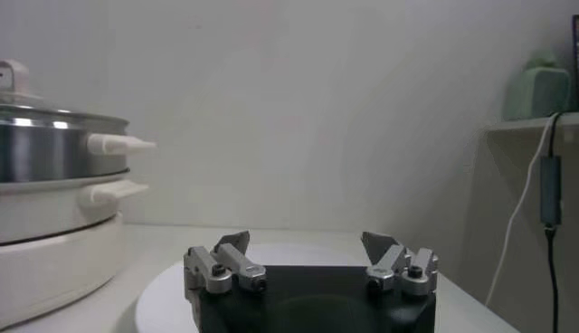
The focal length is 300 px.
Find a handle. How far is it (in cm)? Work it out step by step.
Location: (103, 144)
Edge pixels: (87, 144), (156, 144)
Apparent span = 156 − 87 = 69 px
True span ≈ 8.3 cm
Distance from the camera = focal length × true span ÷ apparent span = 300 × 8.3 ÷ 69 = 36.1 cm
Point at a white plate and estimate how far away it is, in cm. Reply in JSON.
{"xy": [164, 315], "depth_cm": 30.9}
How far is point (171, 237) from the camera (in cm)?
61.0
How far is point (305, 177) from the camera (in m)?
0.72
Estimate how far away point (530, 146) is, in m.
0.79
